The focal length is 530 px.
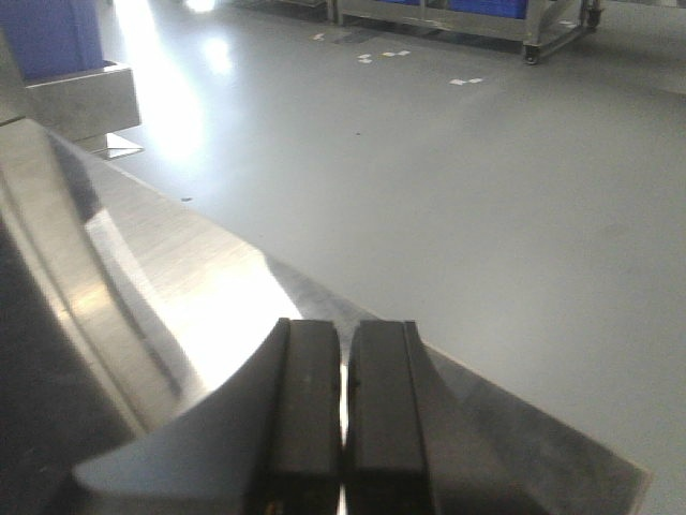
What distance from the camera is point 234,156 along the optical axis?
2.143 m

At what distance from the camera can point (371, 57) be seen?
2962 millimetres

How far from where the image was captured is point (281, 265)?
350mm

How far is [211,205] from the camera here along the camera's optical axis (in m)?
1.848

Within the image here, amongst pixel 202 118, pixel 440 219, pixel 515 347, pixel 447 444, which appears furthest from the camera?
pixel 202 118

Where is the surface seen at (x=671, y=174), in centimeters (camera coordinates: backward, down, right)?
(-173.9, -19.5, 112.0)

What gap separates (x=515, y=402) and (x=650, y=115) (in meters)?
2.225

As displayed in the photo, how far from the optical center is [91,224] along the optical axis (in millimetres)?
399

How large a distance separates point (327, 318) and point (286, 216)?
144.3 centimetres

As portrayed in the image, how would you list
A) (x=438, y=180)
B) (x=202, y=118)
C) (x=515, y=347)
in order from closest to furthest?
1. (x=515, y=347)
2. (x=438, y=180)
3. (x=202, y=118)

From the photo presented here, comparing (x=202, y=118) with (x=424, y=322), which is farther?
(x=202, y=118)

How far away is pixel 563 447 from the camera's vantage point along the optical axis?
0.839 feet

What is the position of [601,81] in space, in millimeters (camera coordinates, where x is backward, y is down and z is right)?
(-2424, -698, 1242)

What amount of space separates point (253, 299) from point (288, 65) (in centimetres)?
281.6

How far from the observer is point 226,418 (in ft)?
0.267

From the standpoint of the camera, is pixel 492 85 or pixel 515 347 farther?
pixel 492 85

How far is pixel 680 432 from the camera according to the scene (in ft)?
3.328

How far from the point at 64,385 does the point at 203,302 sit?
0.288 feet

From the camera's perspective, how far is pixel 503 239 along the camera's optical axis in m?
1.536

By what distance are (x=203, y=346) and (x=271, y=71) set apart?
2.785 meters

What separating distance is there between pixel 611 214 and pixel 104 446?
164.1cm

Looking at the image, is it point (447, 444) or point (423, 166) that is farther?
point (423, 166)

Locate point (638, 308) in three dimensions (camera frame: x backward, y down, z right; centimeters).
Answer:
(-127.8, 17.9, 74.2)
